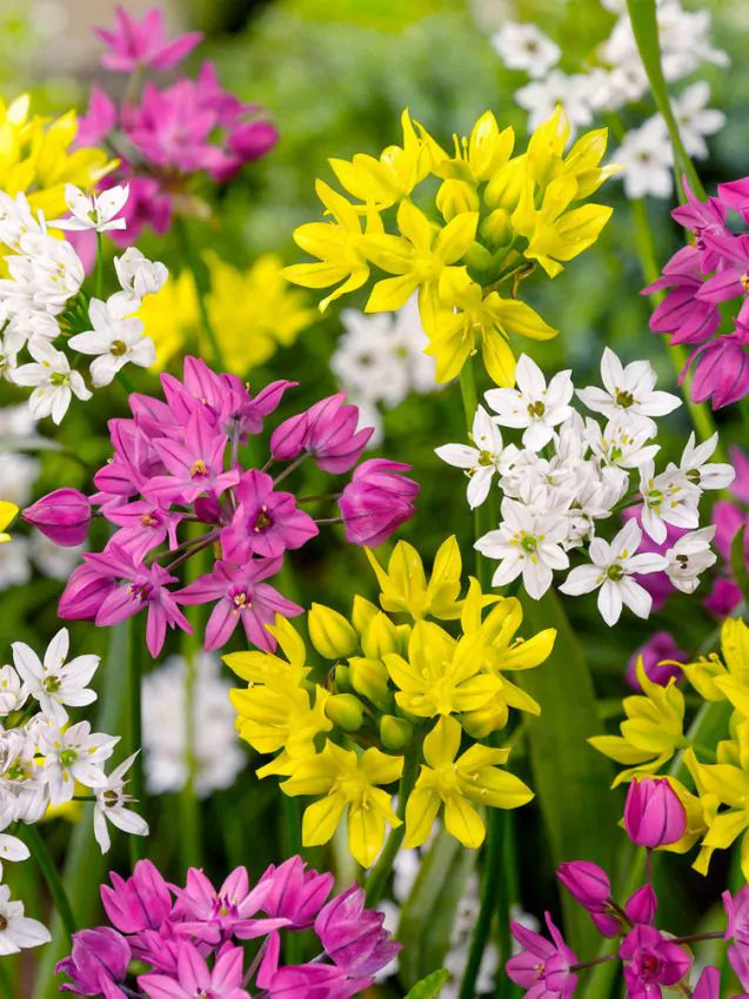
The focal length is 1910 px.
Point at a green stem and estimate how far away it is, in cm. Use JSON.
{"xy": [395, 833], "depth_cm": 32.6}
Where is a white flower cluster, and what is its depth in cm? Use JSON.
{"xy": [589, 484], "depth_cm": 30.9}
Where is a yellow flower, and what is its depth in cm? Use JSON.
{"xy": [459, 788], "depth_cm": 30.9}
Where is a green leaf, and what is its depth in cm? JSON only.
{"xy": [567, 759], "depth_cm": 38.8}
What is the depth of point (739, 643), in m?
0.316
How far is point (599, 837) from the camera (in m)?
0.390
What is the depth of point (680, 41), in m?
0.492
